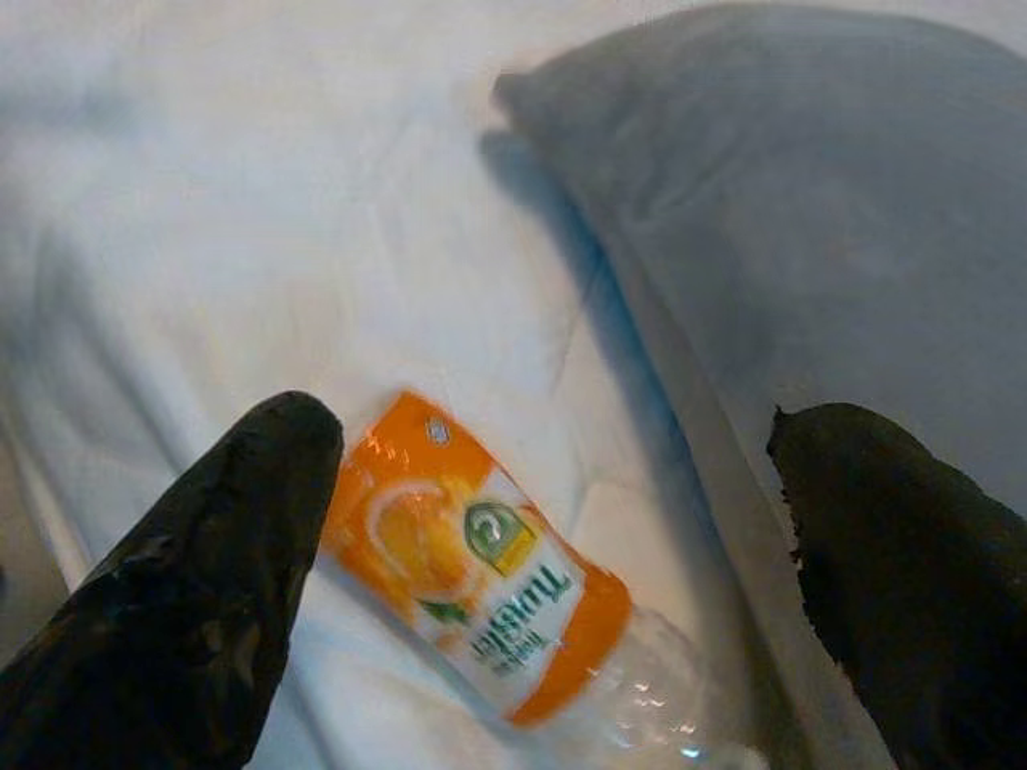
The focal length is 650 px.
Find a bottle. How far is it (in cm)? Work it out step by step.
Pixel: (429, 522)
Endpoints: (478, 692), (596, 567)
Size in pixels = √((596 − 478)² + (692 − 567)²) = 172 px
Actual size ≈ 5.0 cm
Distance from the camera = focal length × actual size / size in pixels = 650 × 5.0 / 172 = 18.9 cm
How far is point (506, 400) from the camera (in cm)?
25.0
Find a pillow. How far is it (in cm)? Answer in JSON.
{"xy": [796, 183], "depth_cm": 20.6}
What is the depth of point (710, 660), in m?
0.225
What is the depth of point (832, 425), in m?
0.089
